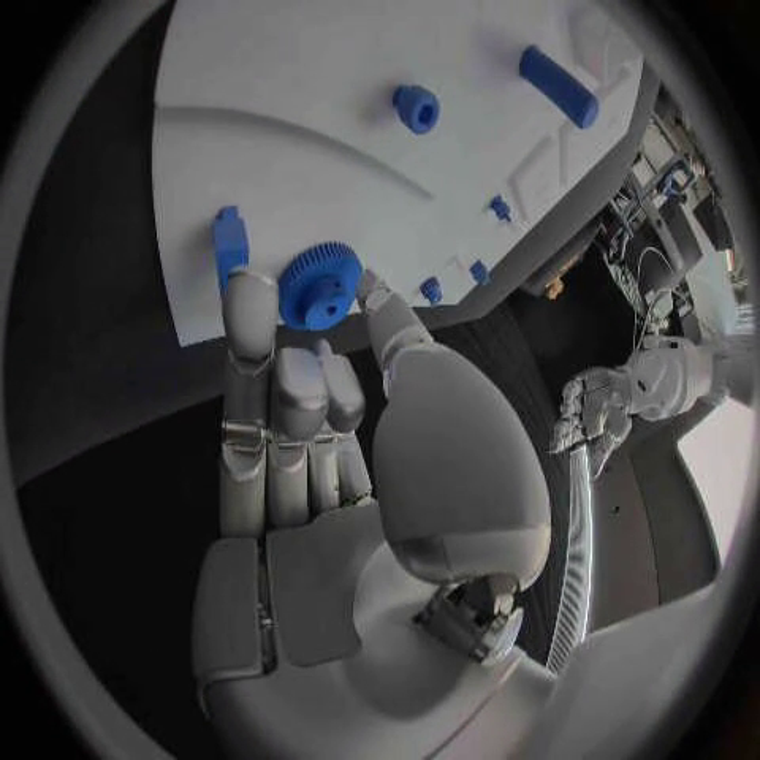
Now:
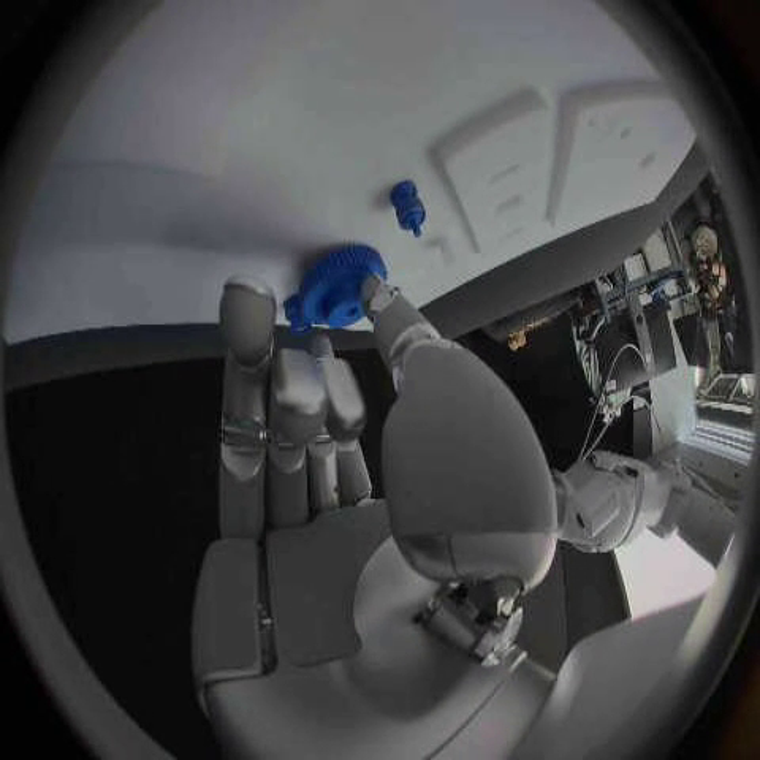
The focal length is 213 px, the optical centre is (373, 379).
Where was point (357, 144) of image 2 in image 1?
[486, 188]
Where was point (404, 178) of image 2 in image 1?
[499, 197]
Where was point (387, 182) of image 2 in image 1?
[492, 201]
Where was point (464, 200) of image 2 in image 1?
[523, 198]
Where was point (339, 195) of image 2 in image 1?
[473, 212]
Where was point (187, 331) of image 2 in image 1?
[350, 326]
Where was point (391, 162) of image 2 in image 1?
[496, 191]
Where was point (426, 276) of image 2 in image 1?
[497, 248]
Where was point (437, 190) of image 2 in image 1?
[510, 197]
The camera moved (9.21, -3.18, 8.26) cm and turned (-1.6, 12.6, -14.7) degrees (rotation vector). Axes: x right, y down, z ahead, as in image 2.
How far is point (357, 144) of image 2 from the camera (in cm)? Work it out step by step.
Same point in image 1: (486, 188)
Lens distortion: too large to triangulate
Estimated depth ≈ 6.0 cm
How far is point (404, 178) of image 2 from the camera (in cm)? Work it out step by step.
Same point in image 1: (499, 197)
Lens distortion: too large to triangulate
Estimated depth ≈ 7.9 cm
